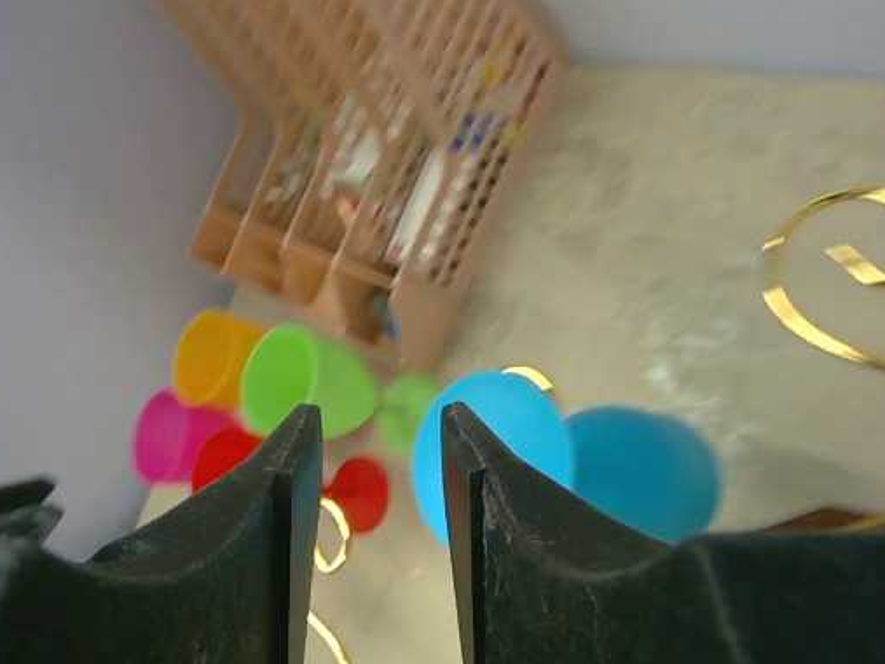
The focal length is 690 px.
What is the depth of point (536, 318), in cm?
58.2
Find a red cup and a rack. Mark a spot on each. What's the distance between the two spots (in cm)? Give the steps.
Red cup: at (231, 444), depth ≈ 55.8 cm
Rack: at (452, 51), depth ≈ 52.8 cm
Gap in the image plane ≈ 35.6 cm
Depth gap = 55.8 - 52.8 = 3.0 cm
Total distance = sqrt(gap in the image plane^2 + depth gap^2) = sqrt(35.6^2 + 3.0^2) = 35.7 cm
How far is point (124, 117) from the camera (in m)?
0.746
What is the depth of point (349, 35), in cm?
66.1
